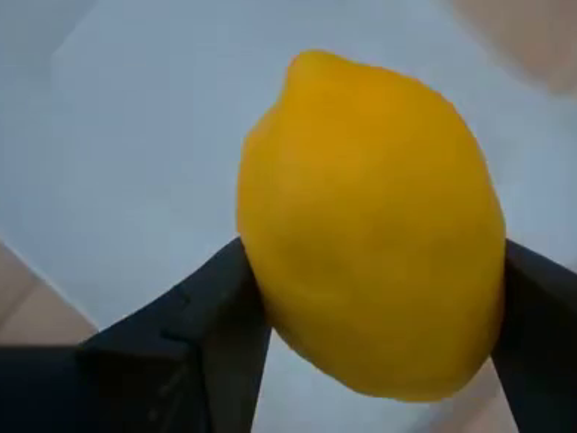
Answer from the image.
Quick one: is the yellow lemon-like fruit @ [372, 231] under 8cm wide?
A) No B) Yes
B) Yes
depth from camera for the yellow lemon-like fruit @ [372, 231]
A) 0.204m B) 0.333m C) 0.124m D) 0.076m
D) 0.076m
